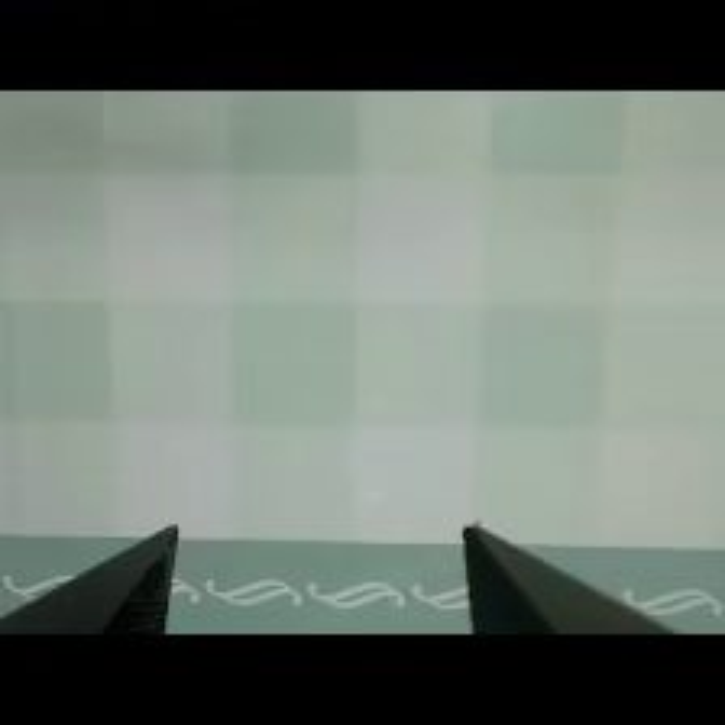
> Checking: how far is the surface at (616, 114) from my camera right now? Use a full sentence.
In this image, the depth of the surface at (616, 114) is roughly 0.237 meters.
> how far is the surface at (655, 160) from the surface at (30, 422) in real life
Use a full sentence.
The distance separating the surface at (30, 422) and the surface at (655, 160) is roughly 0.225 meters.
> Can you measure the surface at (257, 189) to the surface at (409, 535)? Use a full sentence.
Going straight from the surface at (257, 189) to the surface at (409, 535) covers 0.128 meters.
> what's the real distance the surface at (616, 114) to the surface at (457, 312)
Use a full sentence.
The actual distance between the surface at (616, 114) and the surface at (457, 312) is close to 0.079 meters.
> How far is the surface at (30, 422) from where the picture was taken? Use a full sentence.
The distance from the camera to the surface at (30, 422) is 0.257 meters.
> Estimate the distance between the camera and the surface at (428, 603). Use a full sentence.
The surface at (428, 603) is at a depth of 0.262 meters.
